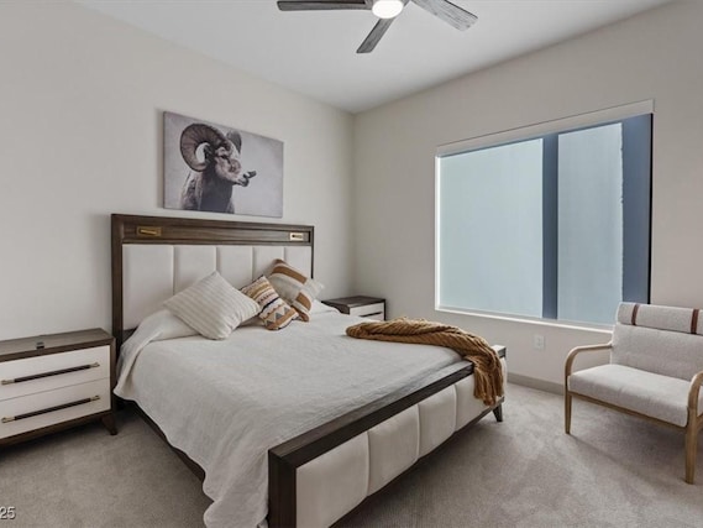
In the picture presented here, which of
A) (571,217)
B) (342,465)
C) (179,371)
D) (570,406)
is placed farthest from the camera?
(571,217)

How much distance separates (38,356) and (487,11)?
373 cm

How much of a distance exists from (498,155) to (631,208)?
1.25 metres

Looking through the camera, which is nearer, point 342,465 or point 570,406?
point 342,465

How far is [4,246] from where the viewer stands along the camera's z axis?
236cm

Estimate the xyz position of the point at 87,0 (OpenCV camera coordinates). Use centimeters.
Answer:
(-186, -184, 259)

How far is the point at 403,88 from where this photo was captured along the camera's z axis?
13.2 ft

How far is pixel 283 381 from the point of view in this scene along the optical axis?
5.95ft

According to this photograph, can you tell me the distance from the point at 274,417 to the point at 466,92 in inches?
140

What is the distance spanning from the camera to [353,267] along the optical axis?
4890 millimetres

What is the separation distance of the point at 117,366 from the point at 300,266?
194cm

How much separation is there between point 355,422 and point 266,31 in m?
2.95

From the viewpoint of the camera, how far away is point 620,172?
308 centimetres

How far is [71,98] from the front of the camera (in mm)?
2611

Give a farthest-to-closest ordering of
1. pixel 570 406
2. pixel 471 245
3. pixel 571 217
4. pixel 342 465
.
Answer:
pixel 471 245 → pixel 571 217 → pixel 570 406 → pixel 342 465

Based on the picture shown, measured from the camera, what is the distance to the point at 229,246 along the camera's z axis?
11.2 feet

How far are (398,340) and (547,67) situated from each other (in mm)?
2673

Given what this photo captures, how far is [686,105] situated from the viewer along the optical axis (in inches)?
105

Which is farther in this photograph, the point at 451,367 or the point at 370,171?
the point at 370,171

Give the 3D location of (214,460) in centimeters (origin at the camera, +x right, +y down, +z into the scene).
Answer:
(-57, 81, 155)

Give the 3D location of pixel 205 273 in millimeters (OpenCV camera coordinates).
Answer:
(-1261, 85, 3221)

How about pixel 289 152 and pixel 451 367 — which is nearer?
pixel 451 367

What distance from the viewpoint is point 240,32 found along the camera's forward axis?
9.79 feet
